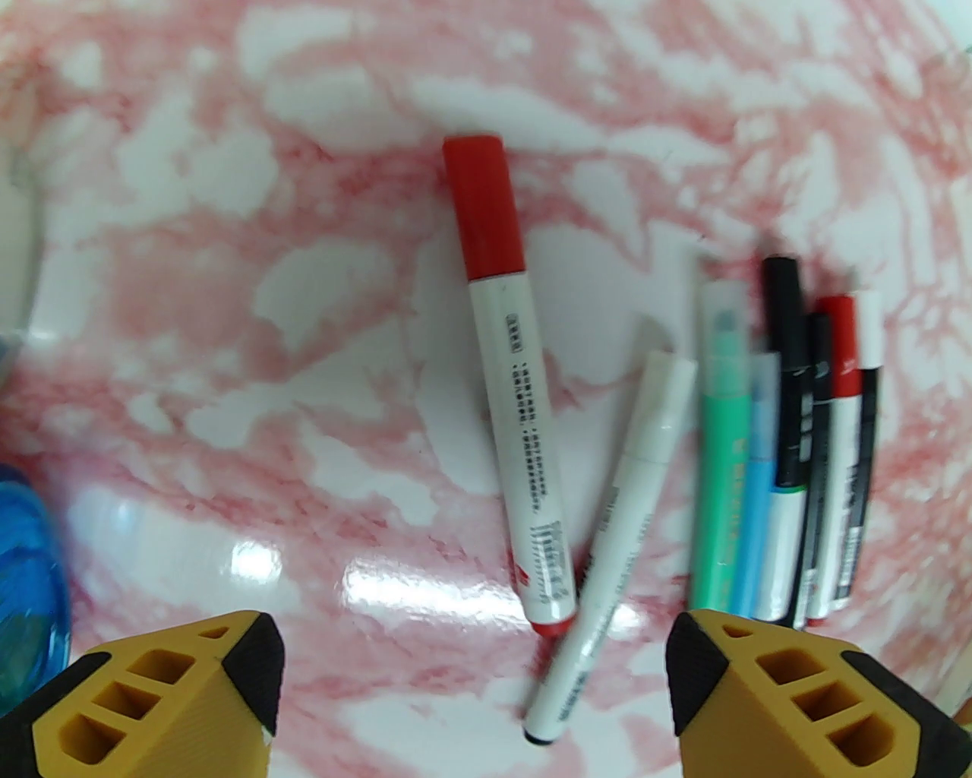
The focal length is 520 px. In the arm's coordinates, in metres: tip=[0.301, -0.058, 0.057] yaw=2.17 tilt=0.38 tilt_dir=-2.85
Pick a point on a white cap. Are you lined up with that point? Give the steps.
White cap: at (666, 387)
Going straight down, the gripper lands at: (421, 526)
Gap right in the image: about 0.067 m
Gap up in the image: about 0.041 m
Image right, in the arm's axes = (cos(yaw), sin(yaw)) = (cos(2.17), sin(2.17)) = (-0.564, 0.826)
Image up, in the arm's axes = (-sin(yaw), cos(yaw)) = (-0.826, -0.564)
Move = gap right * image right + gap up * image up = 0.067 * (-0.564, 0.826) + 0.041 * (-0.826, -0.564) = (-0.072, 0.032) m
New position = tip + move = (0.301, -0.058) + (-0.072, 0.032) = (0.229, -0.026) m
Distance to move = sqrt((-0.072)^2 + 0.032^2) = 0.079 m
Lined up (within 0.02 m)? 0.079 >= 0.02, so no
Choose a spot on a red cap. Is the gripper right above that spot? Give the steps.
Red cap: at (477, 171)
Going straight down, the gripper lands at: (421, 526)
Gap right in the image: about 0.013 m
Gap up in the image: about 0.097 m
Image right, in the arm's axes = (cos(yaw), sin(yaw)) = (cos(2.17), sin(2.17)) = (-0.564, 0.826)
Image up, in the arm's axes = (-sin(yaw), cos(yaw)) = (-0.826, -0.564)
Move = gap right * image right + gap up * image up = 0.013 * (-0.564, 0.826) + 0.097 * (-0.826, -0.564) = (-0.087, -0.044) m
New position = tip + move = (0.301, -0.058) + (-0.087, -0.044) = (0.214, -0.102) m
Distance to move = sqrt((-0.087)^2 + (-0.044)^2) = 0.097 m
Lined up (within 0.02 m)? 0.097 >= 0.02, so no
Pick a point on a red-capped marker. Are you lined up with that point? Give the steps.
Red-capped marker: at (511, 349)
Going straight down, the gripper lands at: (421, 526)
Gap right in the image: about 0.022 m
Gap up in the image: about 0.052 m
Image right, in the arm's axes = (cos(yaw), sin(yaw)) = (cos(2.17), sin(2.17)) = (-0.564, 0.826)
Image up, in the arm's axes = (-sin(yaw), cos(yaw)) = (-0.826, -0.564)
Move = gap right * image right + gap up * image up = 0.022 * (-0.564, 0.826) + 0.052 * (-0.826, -0.564) = (-0.055, -0.011) m
New position = tip + move = (0.301, -0.058) + (-0.055, -0.011) = (0.246, -0.069) m
Distance to move = sqrt((-0.055)^2 + (-0.011)^2) = 0.056 m
Lined up (within 0.02 m)? 0.056 >= 0.02, so no
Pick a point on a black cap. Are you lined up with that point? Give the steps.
Black cap: at (781, 271)
Going straight down, the gripper lands at: (421, 526)
Gap right in the image: about 0.116 m
Gap up in the image: about 0.079 m
Image right, in the arm's axes = (cos(yaw), sin(yaw)) = (cos(2.17), sin(2.17)) = (-0.564, 0.826)
Image up, in the arm's axes = (-sin(yaw), cos(yaw)) = (-0.826, -0.564)
Move = gap right * image right + gap up * image up = 0.116 * (-0.564, 0.826) + 0.079 * (-0.826, -0.564) = (-0.131, 0.051) m
New position = tip + move = (0.301, -0.058) + (-0.131, 0.051) = (0.170, -0.007) m
Distance to move = sqrt((-0.131)^2 + 0.051^2) = 0.141 m
Lined up (within 0.02 m)? 0.141 >= 0.02, so no
